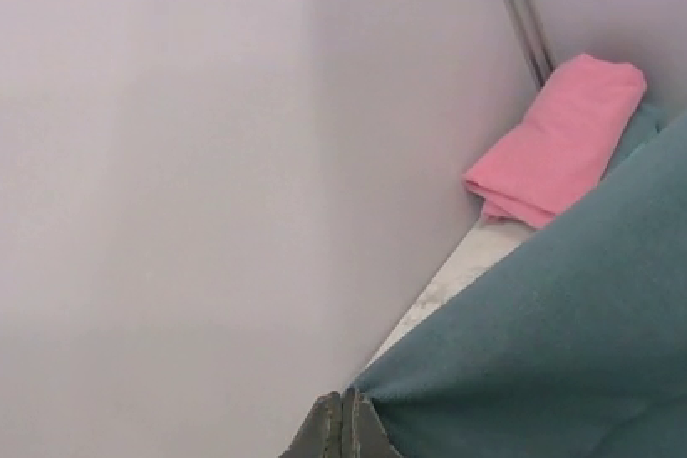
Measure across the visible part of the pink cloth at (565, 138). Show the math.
Real size ~ 27.7 cm
Opposite edges: (497, 217), (630, 64)
Size in the image = sqrt((630 - 497)**2 + (217 - 64)**2) = 203 px
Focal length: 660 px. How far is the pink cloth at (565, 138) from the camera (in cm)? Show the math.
Depth = focal length * real size / size in the image = 660 * 27.7 / 203 = 90.1 cm
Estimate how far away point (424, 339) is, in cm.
14.6
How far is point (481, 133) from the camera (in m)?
1.025
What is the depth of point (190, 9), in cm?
69.6
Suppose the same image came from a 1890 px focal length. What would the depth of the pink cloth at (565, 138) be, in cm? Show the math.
Depth = focal length * real size / size in the image = 1890 * 27.7 / 203 = 257.9 cm
